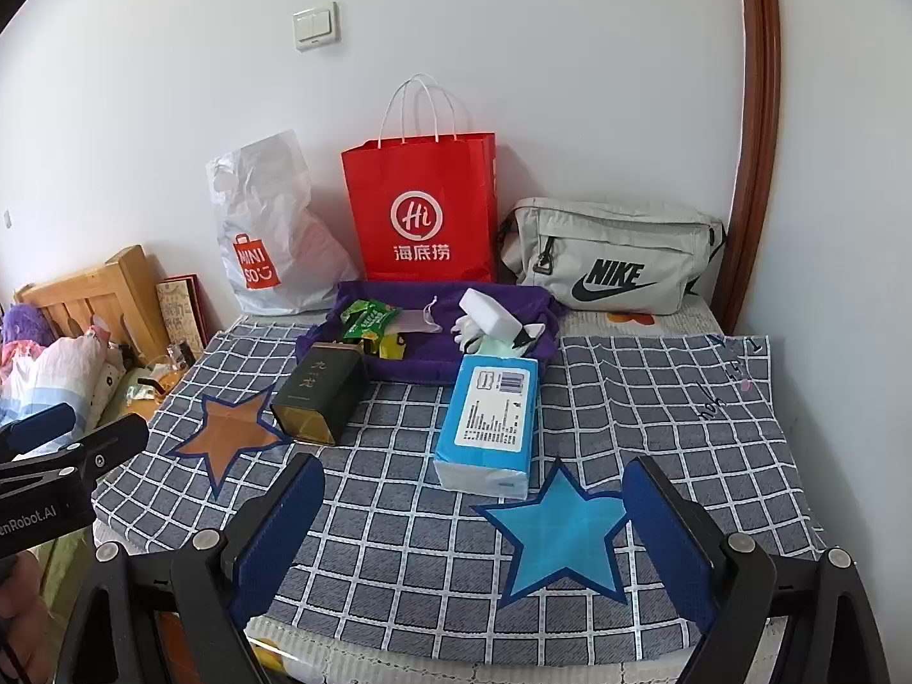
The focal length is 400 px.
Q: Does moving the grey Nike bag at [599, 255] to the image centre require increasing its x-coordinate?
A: no
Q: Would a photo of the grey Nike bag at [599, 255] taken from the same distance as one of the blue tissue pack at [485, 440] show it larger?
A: yes
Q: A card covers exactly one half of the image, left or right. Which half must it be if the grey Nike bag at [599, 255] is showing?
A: left
